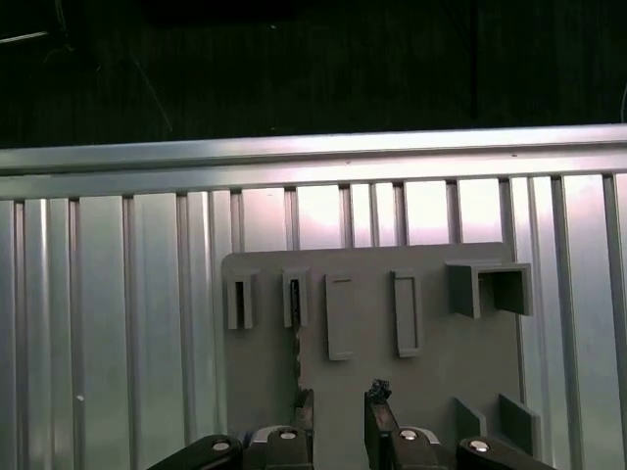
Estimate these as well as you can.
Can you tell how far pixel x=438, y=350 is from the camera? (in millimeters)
274 millimeters
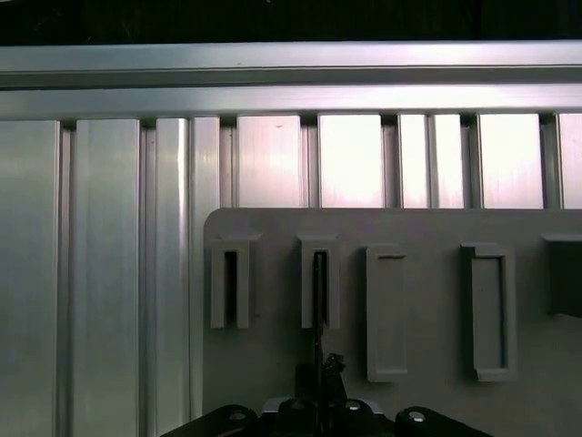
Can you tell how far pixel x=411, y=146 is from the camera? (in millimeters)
177 millimeters
